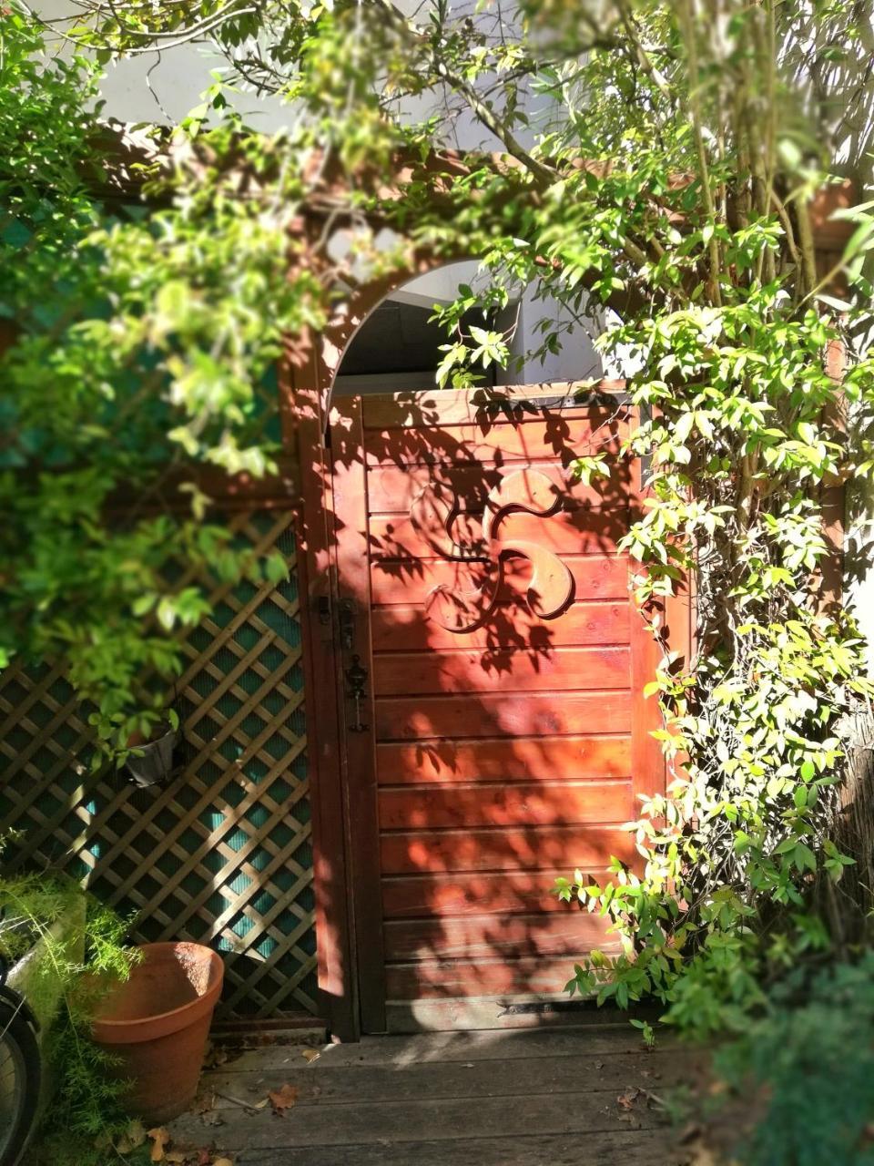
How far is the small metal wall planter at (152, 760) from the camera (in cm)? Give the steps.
Edge pixels: (158, 727), (158, 786)
Actual span ≈ 17.1 cm
Span in the image = 786 - 727 = 59 px
Focal length ≈ 930 px
Depth = focal length × actual span / span in the image = 930 × 17.1 / 59 = 269.5 cm
